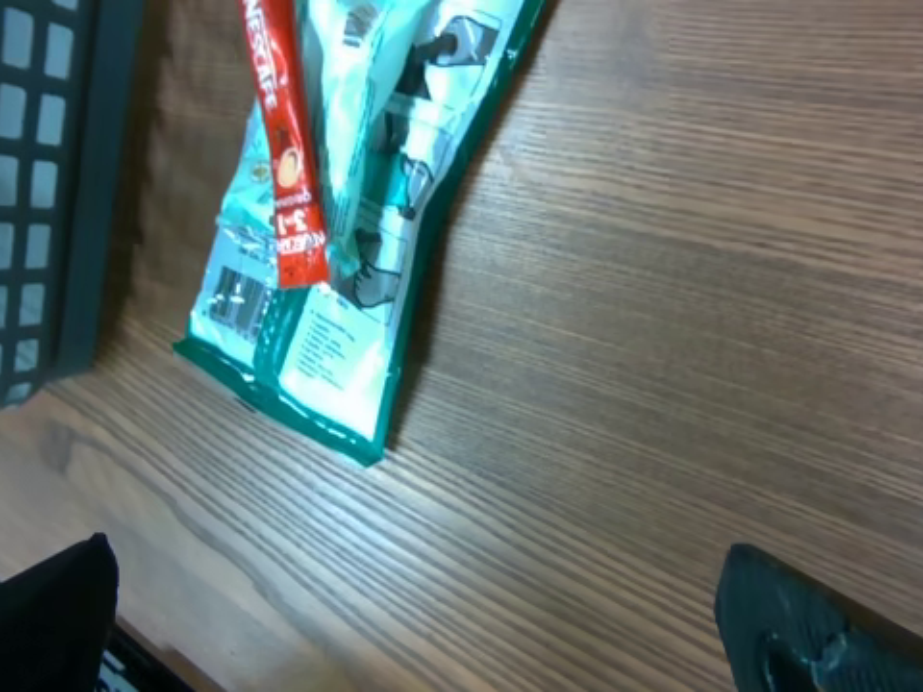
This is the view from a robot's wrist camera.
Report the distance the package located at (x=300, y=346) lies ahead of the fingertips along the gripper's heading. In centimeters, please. Approximately 21.0 cm.
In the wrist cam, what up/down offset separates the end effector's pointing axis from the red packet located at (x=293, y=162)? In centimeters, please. Up by 3.2 cm.
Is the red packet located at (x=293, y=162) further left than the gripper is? Yes.
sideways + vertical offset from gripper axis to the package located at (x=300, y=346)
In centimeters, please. Left by 5.9 cm / down by 5.9 cm.
